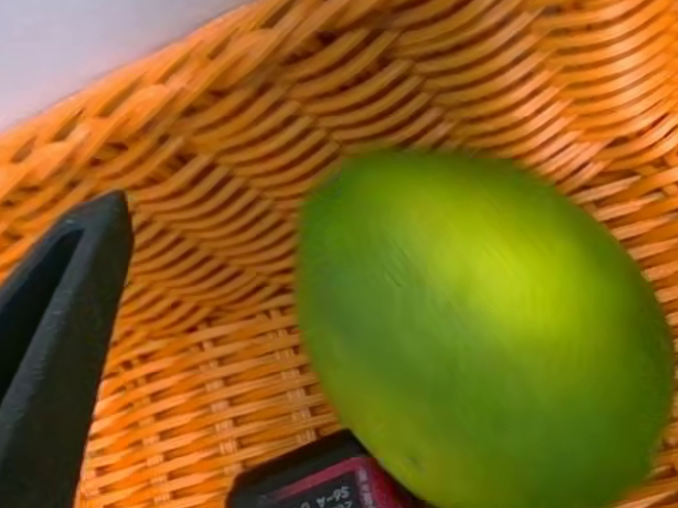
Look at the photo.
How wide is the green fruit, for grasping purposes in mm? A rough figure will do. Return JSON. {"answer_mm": 84}
